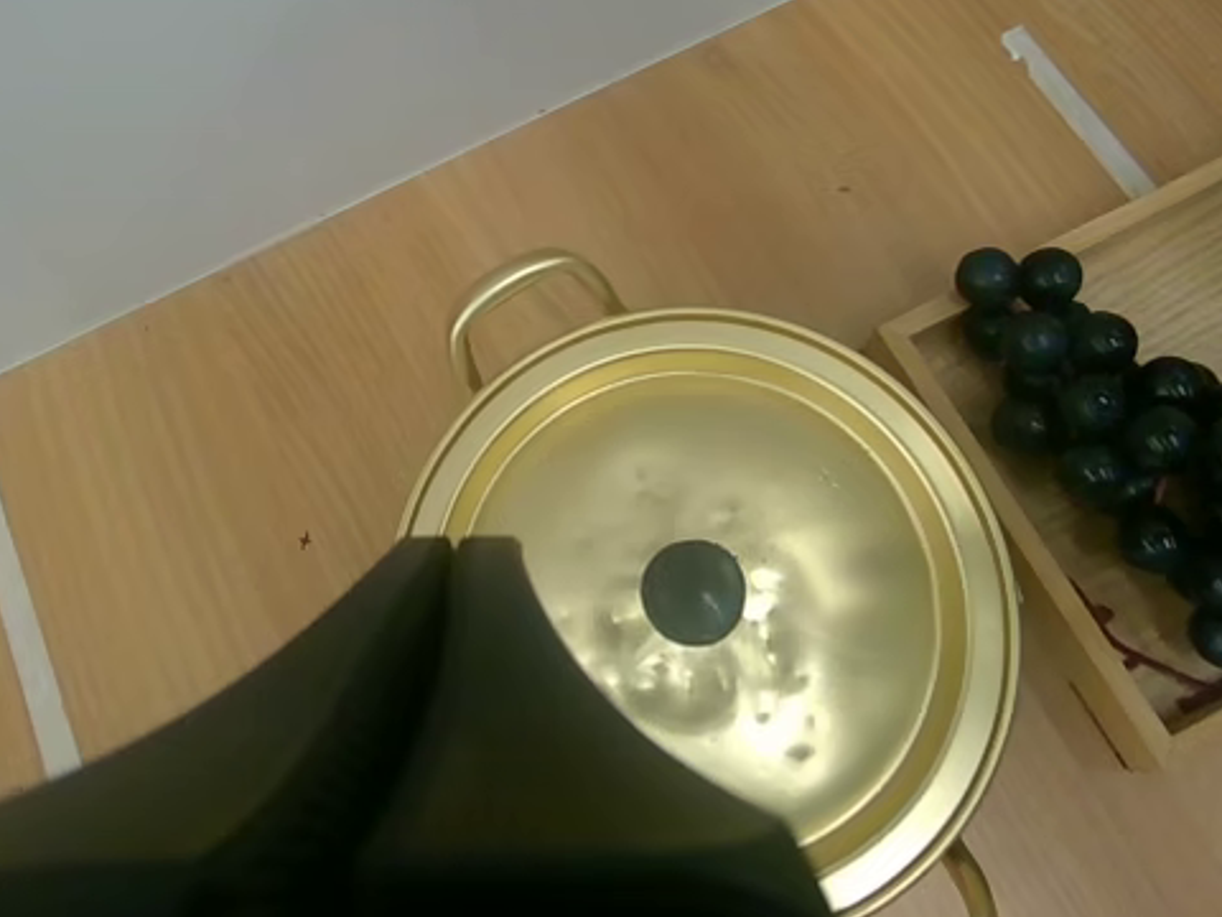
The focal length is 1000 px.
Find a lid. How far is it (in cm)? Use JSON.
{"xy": [765, 548], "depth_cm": 27.5}
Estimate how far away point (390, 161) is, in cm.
39.5
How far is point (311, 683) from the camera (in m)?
0.081
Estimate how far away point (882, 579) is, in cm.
27.3
